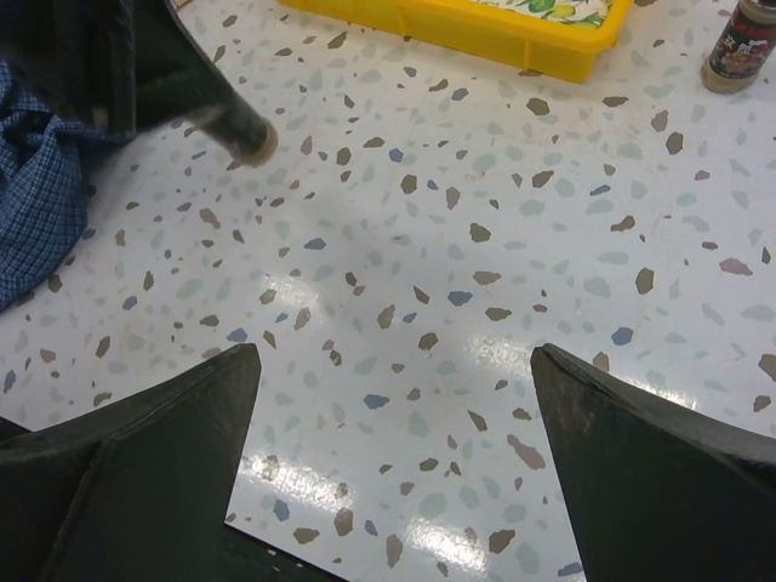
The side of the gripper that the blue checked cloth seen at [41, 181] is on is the left.
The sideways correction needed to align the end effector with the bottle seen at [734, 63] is 251mm to the right.
